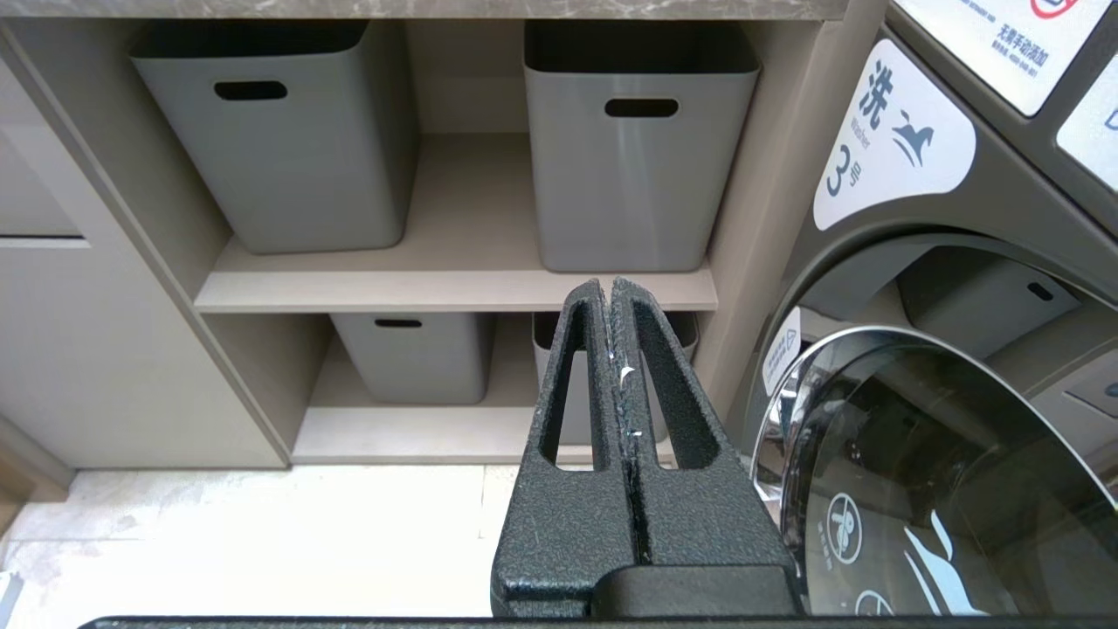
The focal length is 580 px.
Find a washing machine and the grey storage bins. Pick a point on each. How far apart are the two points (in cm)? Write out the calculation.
Washing machine: at (942, 437), depth ≈ 36.1 cm
Grey storage bins: at (642, 148), depth ≈ 65.8 cm
Difference across the image ≈ 30.5 cm
Depth difference = 65.8 − 36.1 = 29.7 cm
Straight-line distance = √(difference across the image² + depth difference²) = √(30.5² + 29.7²) = 42.6 cm
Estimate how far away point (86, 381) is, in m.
0.87
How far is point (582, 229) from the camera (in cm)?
75.5
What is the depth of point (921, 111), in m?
0.35
